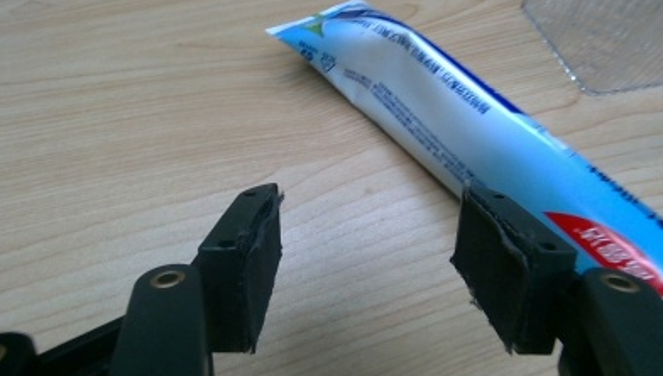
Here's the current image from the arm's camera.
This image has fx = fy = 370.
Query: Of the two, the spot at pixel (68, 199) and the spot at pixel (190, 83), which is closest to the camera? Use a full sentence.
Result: Weighing the spot at pixel (68, 199) against the spot at pixel (190, 83) for camera distance, the nearer is the spot at pixel (68, 199).
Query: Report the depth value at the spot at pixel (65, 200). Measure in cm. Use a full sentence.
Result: In camera coordinates, the spot at pixel (65, 200) has a depth of 15 centimetres.
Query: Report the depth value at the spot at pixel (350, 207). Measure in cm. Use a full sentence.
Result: The spot at pixel (350, 207) appears at a camera distance of 15 centimetres.
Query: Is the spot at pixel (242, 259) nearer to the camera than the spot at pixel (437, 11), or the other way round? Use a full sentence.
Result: Out of the spot at pixel (437, 11) and the spot at pixel (242, 259), closest to the camera is the spot at pixel (242, 259).
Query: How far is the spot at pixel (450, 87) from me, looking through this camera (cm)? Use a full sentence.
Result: From the viewpoint of this photo, the spot at pixel (450, 87) is 14 centimetres away.
